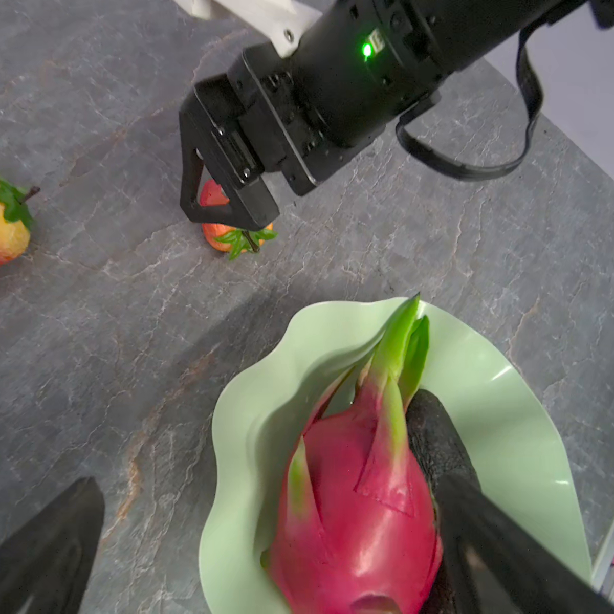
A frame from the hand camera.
### How far ahead, along the approach direction, is the pale green fruit bowl located at column 507, row 429 from the gripper fingers, in mm? Digits only.
108

### The pale green fruit bowl located at column 507, row 429 sits on which side of the fingers, left or right?
right

